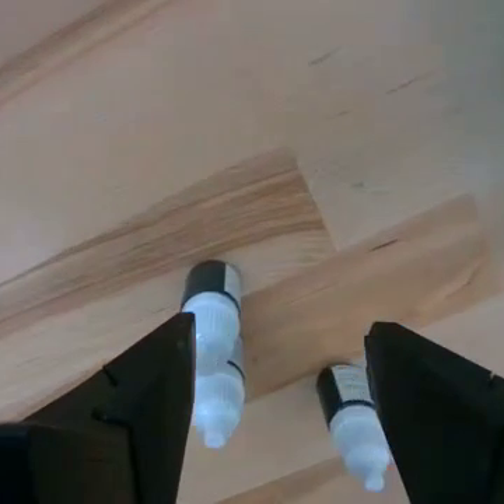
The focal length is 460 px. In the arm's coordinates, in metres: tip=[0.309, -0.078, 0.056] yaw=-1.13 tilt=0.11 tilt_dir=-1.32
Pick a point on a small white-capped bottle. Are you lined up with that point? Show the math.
Small white-capped bottle: pixel (210, 300)
Where the gripper would land: (258, 257)
Gap right in the image ≈ -0.017 m
Gap up in the image ≈ -0.002 m
Image right, in the arm's axes = (cos(yaw), sin(yaw)) = (cos(-1.13), sin(-1.13)) = (0.427, -0.904)
Image up, in the arm's axes = (-sin(yaw), cos(yaw)) = (0.904, 0.427)
Move = gap right × image right + gap up × image up = -0.017 × (0.427, -0.904) + (-0.002) × (0.904, 0.427) = (-0.009, 0.015) m
Goal = tip + move = (0.309, -0.078) + (-0.009, 0.015) = (0.300, -0.063) m
Length of the move = √((-0.009)² + 0.015²) = 0.017 m
Lined up (within 0.02 m)? 0.017 < 0.02, so yes
